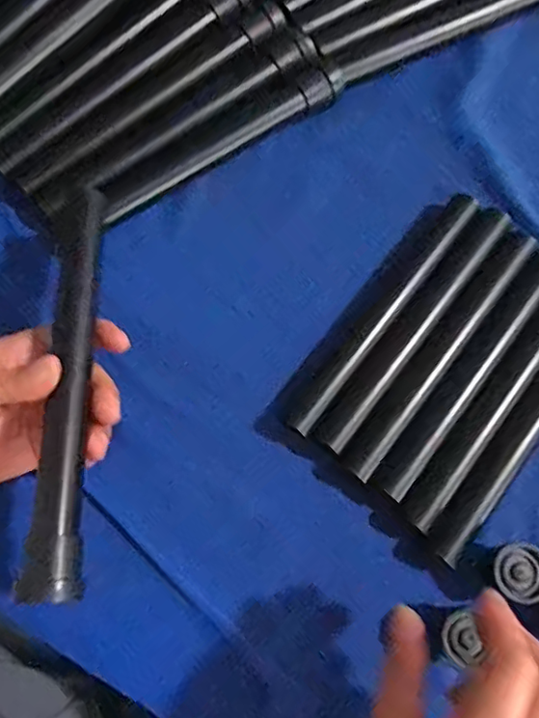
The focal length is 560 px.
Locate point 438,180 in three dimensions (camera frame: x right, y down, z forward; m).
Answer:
(0.131, -0.137, 0.444)

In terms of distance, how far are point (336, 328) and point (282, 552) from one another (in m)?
0.162

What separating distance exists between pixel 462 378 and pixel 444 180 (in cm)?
16.0

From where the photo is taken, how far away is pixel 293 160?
17.69 inches

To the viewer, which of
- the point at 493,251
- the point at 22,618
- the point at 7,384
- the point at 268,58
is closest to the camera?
the point at 7,384

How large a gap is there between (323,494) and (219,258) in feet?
0.621

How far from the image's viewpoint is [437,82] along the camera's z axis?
1.535 feet

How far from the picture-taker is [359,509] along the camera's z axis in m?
0.375

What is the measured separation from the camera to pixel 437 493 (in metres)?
0.366

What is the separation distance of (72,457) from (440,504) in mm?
230

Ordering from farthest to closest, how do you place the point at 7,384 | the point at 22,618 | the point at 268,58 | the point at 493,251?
the point at 268,58
the point at 493,251
the point at 22,618
the point at 7,384

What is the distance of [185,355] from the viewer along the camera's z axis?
40.2 cm

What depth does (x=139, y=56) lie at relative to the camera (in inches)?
18.01

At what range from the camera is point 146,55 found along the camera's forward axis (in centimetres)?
45.8

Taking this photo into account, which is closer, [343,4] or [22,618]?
[22,618]

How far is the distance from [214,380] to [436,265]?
18.1 centimetres

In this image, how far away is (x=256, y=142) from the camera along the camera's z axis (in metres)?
0.448

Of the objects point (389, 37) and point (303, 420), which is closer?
point (303, 420)

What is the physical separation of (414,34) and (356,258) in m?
0.202

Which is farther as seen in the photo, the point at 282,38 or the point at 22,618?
the point at 282,38

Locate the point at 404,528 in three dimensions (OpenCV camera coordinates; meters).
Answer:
(0.088, 0.111, 0.363)

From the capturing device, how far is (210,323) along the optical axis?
16.15 inches

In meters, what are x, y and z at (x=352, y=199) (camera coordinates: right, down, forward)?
(0.064, -0.123, 0.444)
